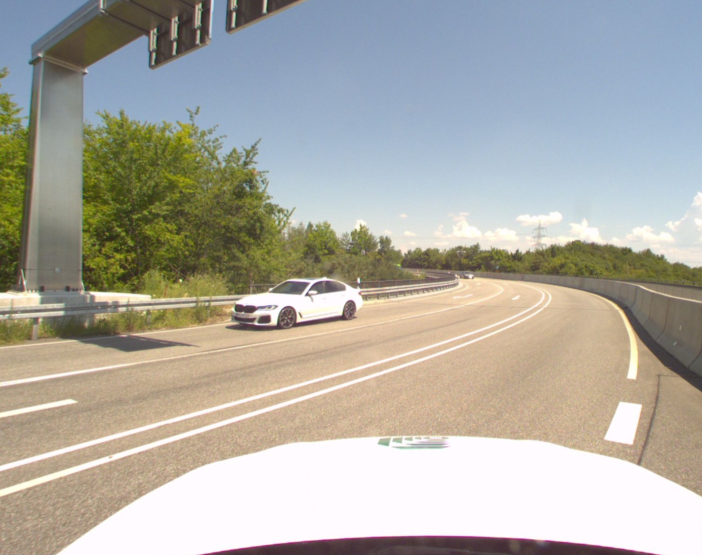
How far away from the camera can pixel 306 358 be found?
8.57 metres

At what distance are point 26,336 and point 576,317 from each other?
16.9 meters

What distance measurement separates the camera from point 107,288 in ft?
60.9

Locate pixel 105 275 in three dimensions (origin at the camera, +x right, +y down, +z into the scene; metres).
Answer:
(-9.92, -0.12, 19.52)

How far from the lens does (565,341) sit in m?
10.1

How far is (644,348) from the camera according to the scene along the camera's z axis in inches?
347

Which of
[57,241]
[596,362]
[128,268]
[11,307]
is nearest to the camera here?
[596,362]

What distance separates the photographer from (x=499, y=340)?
33.9ft

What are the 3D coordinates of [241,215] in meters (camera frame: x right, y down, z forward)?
(-5.01, -2.92, 21.60)

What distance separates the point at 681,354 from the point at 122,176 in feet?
64.8

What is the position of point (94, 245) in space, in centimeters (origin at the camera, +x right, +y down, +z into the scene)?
(-955, -122, 1803)

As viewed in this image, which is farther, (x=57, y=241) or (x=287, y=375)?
(x=57, y=241)

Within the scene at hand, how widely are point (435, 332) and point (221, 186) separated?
48.6 feet

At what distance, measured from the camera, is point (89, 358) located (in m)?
9.32

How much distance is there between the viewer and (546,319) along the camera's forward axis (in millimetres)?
15366

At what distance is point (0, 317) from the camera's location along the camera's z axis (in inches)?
446

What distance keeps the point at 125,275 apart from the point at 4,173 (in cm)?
740

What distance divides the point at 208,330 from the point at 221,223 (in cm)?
1014

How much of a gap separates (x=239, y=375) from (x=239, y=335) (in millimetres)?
5182

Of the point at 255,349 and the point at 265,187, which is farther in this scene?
the point at 265,187

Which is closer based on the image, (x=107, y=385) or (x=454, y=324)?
(x=107, y=385)

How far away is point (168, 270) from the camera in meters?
21.6

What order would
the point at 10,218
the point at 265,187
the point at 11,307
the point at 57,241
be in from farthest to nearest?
the point at 265,187 > the point at 10,218 > the point at 57,241 > the point at 11,307
